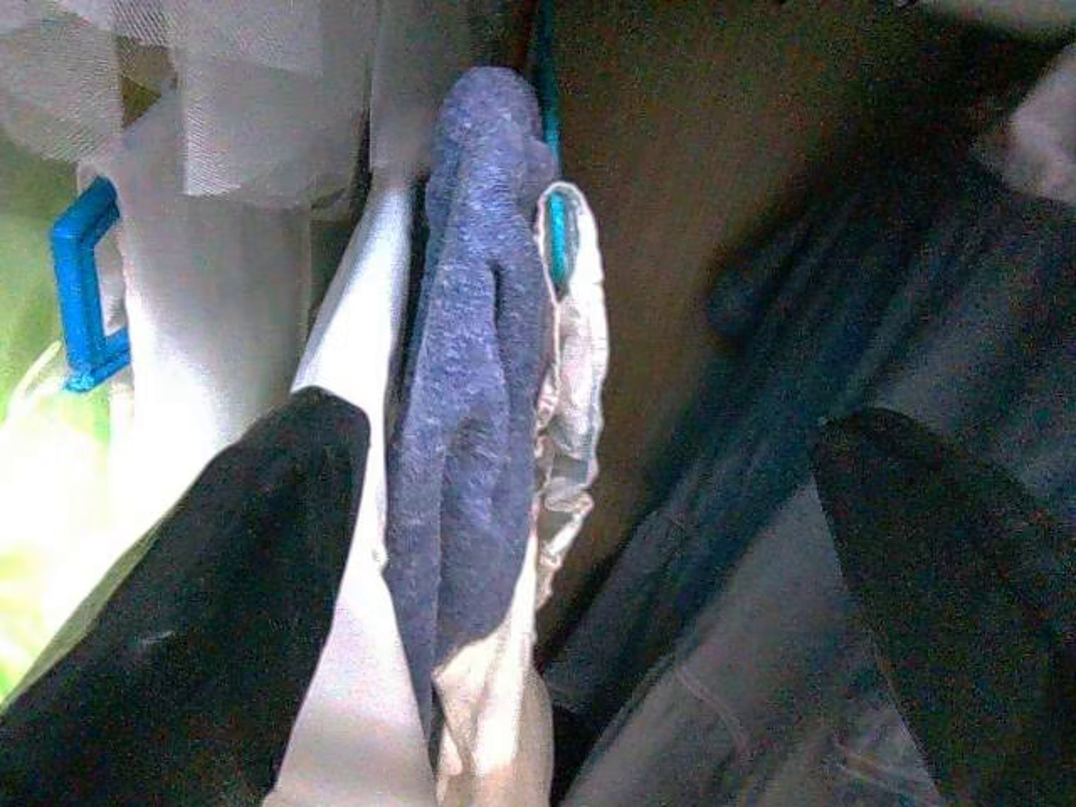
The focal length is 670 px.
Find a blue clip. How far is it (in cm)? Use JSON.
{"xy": [84, 286], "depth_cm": 16.9}
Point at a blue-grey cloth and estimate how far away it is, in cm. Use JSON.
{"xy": [479, 303], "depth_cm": 13.1}
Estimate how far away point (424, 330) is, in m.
0.131
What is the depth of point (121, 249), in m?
0.173
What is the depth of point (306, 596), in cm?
8.1
